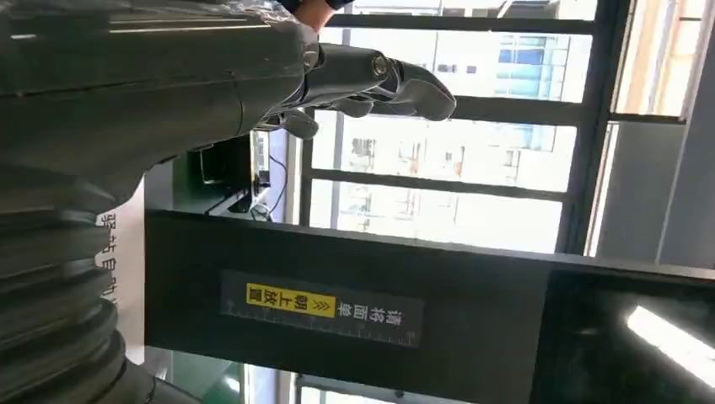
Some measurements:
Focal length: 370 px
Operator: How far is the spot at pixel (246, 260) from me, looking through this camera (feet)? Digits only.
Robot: 1.1
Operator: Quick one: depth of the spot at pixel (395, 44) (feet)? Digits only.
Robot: 9.3
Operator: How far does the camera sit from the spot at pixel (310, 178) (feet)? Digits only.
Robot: 10.2
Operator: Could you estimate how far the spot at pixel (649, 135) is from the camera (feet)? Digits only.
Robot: 7.7
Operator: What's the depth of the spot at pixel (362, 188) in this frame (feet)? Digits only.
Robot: 9.8
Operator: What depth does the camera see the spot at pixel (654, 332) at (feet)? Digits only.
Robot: 0.9
